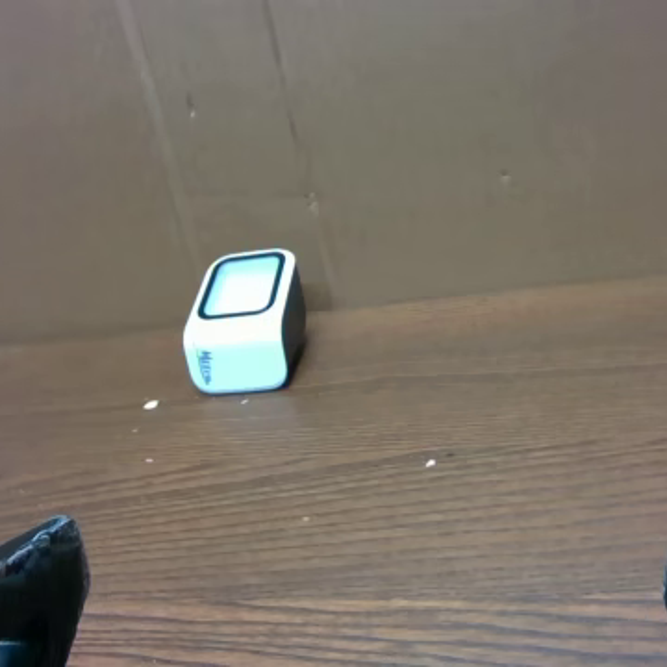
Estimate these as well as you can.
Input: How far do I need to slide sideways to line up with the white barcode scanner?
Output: 111 mm to the left.
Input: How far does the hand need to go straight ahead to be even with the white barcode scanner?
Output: Approx. 386 mm.
